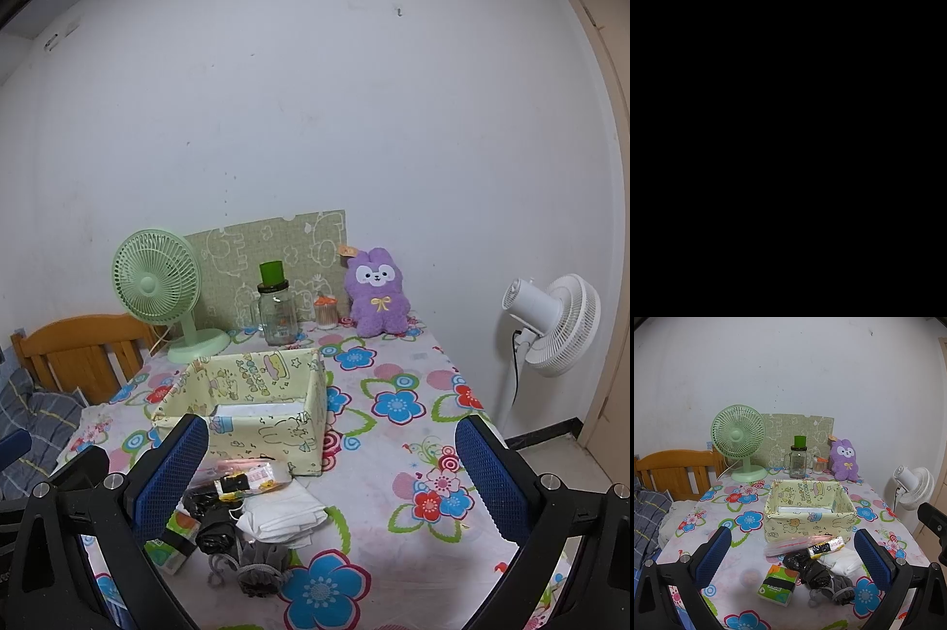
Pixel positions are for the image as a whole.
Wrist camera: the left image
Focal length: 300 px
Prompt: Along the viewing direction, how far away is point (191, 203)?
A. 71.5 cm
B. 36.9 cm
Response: A

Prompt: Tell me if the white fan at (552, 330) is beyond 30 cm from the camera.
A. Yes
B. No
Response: A

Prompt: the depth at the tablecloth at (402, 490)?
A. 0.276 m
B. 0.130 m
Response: A

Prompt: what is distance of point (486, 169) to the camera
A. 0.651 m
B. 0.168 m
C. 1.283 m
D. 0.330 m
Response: A

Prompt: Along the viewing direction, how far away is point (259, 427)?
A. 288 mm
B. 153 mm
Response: A

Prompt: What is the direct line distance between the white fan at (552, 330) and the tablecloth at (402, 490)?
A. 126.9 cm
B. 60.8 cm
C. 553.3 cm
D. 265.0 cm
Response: B

